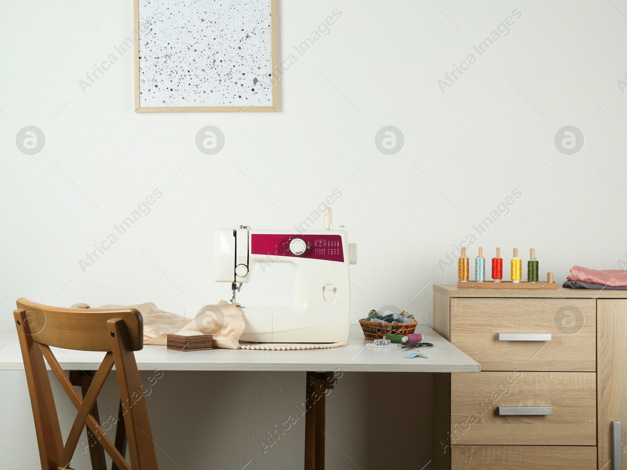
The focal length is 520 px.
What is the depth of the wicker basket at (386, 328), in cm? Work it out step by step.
Edges: (358, 321), (418, 323)
Physical span ~ 20.7 cm
Apparent span = sqrt((418 - 358)**2 + (323 - 321)**2) = 60 px
Depth = focal length * physical span / apparent span = 520 * 20.7 / 60 = 179.4 cm
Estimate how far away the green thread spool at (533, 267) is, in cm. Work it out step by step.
Edges: (533, 248), (532, 282)
Physical span ~ 12.2 cm
Apparent span = sqrt((533 - 532)**2 + (282 - 248)**2) = 34 px
Depth = focal length * physical span / apparent span = 520 * 12.2 / 34 = 186.6 cm
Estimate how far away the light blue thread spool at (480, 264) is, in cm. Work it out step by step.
Edges: (480, 246), (480, 281)
Physical span ~ 12.8 cm
Apparent span = 281 - 246 = 35 px
Depth = focal length * physical span / apparent span = 520 * 12.8 / 35 = 190.2 cm
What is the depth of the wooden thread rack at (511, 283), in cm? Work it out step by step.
Edges: (457, 283), (555, 283)
Physical span ~ 34.9 cm
Apparent span = 555 - 457 = 98 px
Depth = focal length * physical span / apparent span = 520 * 34.9 / 98 = 185.2 cm
